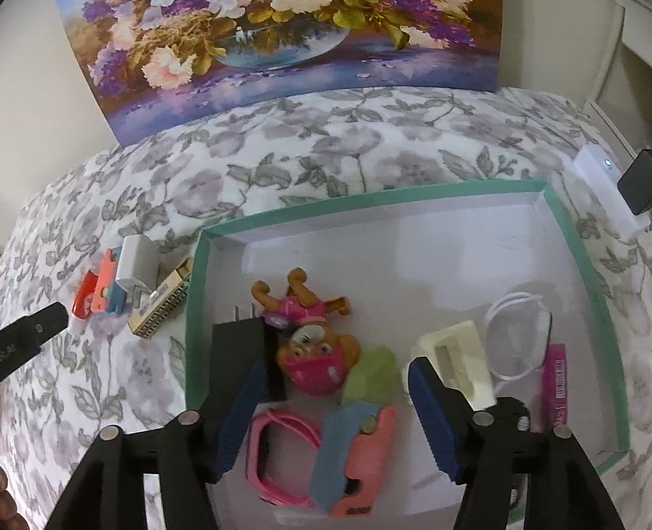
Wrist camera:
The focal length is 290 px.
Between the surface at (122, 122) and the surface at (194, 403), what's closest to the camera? the surface at (194, 403)
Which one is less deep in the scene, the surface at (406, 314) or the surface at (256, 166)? the surface at (406, 314)
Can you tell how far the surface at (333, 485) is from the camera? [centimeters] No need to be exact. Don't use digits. twelve centimetres
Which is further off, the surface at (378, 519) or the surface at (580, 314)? the surface at (580, 314)
